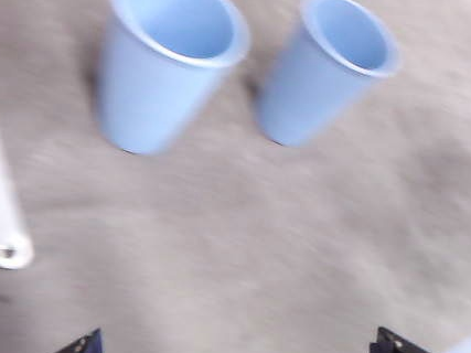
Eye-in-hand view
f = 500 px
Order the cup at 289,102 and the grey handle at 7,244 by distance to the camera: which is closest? The grey handle is the nearer one.
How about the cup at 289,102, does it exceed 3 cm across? Yes
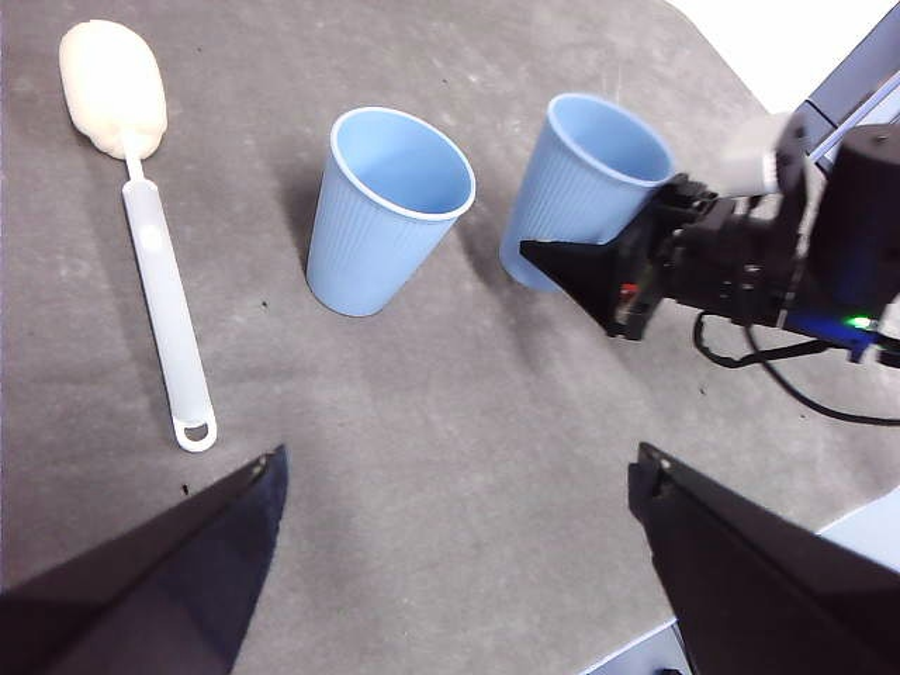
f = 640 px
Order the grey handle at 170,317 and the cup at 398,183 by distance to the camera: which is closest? The grey handle is the nearer one.
